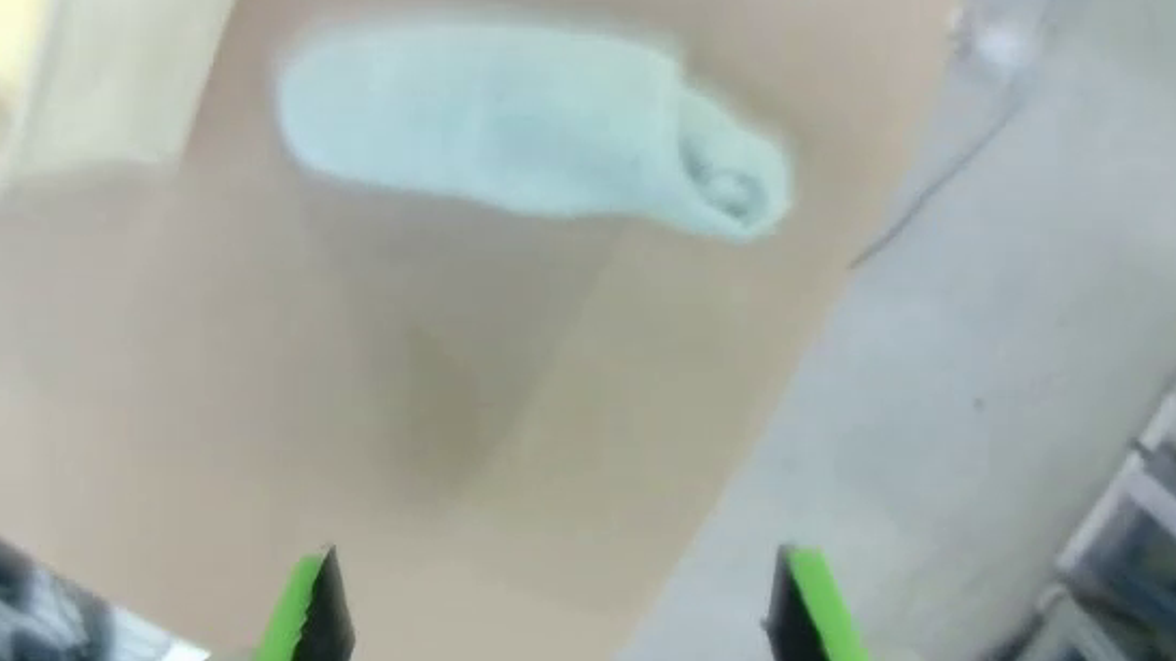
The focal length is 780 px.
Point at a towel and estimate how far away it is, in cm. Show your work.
Position in the image: (528, 117)
Opposite edges: (524, 212), (548, 24)
Size in the image = √((548 − 524)² + (212 − 24)²) = 190 px
Actual size ≈ 9.2 cm
Depth = focal length × actual size ÷ size in the image = 780 × 9.2 ÷ 190 = 37.8 cm
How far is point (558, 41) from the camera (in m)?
0.34
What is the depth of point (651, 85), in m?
0.34
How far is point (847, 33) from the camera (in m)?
0.35
